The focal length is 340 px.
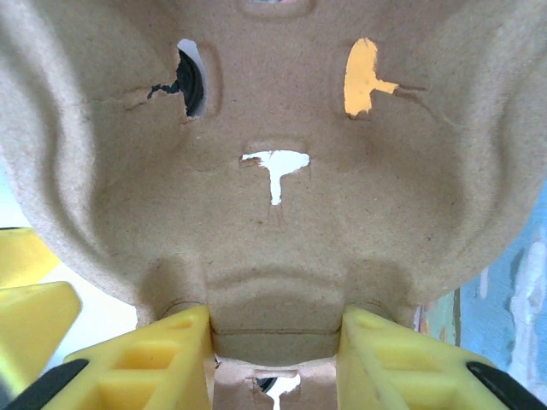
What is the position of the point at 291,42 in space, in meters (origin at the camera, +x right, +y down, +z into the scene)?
(0.005, -0.043, 0.089)

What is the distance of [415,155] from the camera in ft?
0.27

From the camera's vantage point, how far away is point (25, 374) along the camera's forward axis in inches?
4.61

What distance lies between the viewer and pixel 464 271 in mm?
75

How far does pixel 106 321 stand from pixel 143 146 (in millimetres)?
452

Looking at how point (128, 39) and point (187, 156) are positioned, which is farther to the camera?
point (187, 156)

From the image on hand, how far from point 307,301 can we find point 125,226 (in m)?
0.05

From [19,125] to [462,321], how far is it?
0.797ft

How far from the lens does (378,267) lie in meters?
0.08

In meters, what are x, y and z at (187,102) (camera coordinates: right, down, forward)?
(-0.097, -0.118, 0.386)

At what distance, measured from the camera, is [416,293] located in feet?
0.26

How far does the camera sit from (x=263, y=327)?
83 mm

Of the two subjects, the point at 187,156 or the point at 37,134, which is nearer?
the point at 37,134

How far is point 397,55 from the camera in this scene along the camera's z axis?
7.9cm

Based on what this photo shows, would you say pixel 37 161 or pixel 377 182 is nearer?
pixel 37 161

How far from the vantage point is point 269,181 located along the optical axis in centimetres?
9.6

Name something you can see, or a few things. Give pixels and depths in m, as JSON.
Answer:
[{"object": "held carrier", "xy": [273, 110], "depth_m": 0.096}]
